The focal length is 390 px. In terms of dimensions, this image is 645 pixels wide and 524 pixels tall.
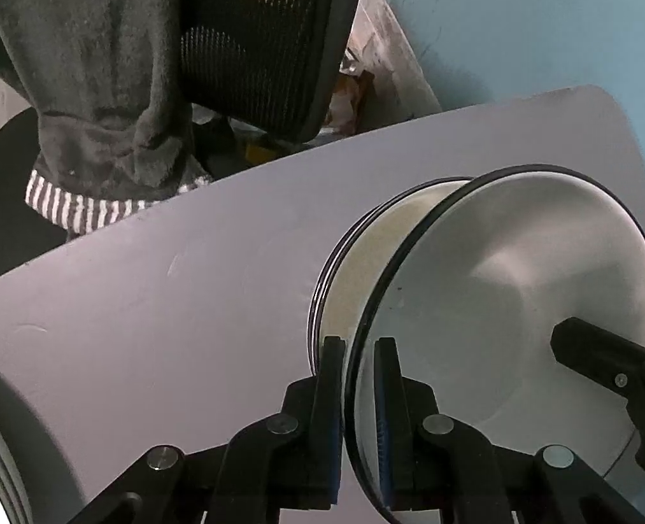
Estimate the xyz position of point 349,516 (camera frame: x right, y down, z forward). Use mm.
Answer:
(12, 149, 194)

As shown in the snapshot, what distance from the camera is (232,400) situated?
189 millimetres

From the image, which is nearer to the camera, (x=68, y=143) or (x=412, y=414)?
(x=412, y=414)

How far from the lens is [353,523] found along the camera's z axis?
0.195 metres

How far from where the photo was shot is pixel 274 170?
0.644 ft

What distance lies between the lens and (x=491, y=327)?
0.135m

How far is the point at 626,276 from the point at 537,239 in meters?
0.035

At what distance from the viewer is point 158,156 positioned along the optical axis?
0.353 meters

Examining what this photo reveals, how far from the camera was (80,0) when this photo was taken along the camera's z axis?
0.192 m

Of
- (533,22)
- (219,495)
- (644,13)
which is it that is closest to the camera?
(219,495)

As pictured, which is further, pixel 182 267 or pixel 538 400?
pixel 182 267

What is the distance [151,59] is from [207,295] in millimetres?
199

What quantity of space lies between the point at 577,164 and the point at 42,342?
0.355 meters

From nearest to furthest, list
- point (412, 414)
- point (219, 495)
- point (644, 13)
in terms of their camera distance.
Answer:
point (219, 495), point (412, 414), point (644, 13)

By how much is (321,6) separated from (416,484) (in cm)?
18.4

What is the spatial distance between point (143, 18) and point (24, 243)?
1.012ft

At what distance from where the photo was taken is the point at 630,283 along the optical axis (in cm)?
10.2

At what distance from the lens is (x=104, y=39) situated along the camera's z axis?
0.230 meters

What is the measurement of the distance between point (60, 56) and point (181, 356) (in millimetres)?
275

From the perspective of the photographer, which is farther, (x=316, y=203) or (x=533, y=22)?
(x=533, y=22)

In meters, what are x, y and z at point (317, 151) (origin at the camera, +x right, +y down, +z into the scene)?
(-0.003, -0.058, 0.200)

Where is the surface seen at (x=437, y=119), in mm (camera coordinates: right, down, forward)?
(66, -83, 211)

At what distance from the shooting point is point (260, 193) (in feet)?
0.639
